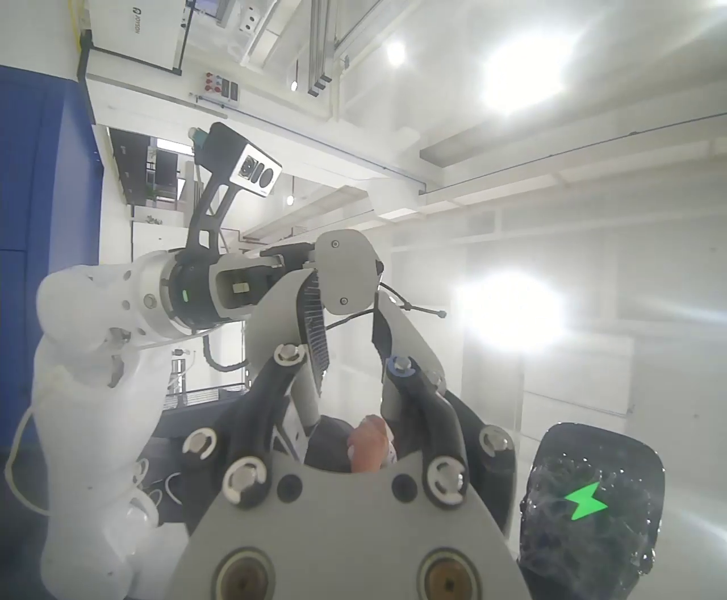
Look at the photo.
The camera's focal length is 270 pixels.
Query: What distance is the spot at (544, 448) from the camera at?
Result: roughly 38cm
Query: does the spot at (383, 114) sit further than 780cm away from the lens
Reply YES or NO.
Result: NO
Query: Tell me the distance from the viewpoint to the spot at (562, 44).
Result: roughly 364cm
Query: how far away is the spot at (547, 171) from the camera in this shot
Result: roughly 464cm
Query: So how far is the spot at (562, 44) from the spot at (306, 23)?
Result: roughly 439cm
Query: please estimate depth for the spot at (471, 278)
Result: roughly 661cm
